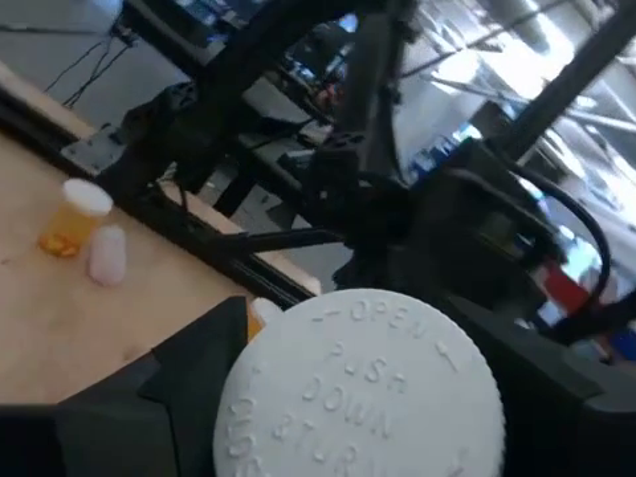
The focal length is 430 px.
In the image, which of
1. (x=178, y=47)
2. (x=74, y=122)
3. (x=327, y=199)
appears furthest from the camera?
(x=178, y=47)

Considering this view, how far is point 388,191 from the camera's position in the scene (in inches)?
12.46

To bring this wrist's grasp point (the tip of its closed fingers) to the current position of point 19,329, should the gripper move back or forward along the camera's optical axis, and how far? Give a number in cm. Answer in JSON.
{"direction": "forward", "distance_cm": 21.2}

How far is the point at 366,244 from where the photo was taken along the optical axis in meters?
0.32

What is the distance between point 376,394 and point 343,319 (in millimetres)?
16

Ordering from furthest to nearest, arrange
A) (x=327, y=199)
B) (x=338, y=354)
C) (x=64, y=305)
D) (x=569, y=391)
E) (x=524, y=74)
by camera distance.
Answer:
(x=524, y=74) → (x=64, y=305) → (x=327, y=199) → (x=338, y=354) → (x=569, y=391)

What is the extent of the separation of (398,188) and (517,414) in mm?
255

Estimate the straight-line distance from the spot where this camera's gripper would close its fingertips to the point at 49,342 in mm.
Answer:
318

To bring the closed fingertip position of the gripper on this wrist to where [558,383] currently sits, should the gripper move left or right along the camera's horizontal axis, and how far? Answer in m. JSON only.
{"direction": "right", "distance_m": 0.029}

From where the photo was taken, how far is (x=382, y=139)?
343 mm

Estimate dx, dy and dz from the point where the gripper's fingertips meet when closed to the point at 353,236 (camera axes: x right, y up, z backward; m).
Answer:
(0.020, 0.022, -0.220)

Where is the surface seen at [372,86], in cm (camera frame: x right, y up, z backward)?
(4.3, 12.1, -34.3)

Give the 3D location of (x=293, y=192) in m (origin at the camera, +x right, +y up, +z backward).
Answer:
(-0.057, 0.106, -0.997)

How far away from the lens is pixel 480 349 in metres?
0.08

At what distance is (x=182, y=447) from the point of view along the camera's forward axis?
0.06 m

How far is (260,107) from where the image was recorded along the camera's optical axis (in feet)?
3.42

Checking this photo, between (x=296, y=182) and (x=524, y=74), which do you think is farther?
(x=524, y=74)

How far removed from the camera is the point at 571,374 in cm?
6.6

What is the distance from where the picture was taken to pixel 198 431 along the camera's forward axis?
0.228 feet

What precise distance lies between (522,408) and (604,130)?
558.2cm

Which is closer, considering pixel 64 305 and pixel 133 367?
pixel 133 367

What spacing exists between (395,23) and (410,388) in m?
0.34

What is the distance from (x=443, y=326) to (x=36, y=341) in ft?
1.14

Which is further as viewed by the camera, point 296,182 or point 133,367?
point 296,182

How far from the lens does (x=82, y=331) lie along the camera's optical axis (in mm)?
362

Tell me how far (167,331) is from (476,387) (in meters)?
0.41

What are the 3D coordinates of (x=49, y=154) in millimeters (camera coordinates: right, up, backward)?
(-332, 104, -518)
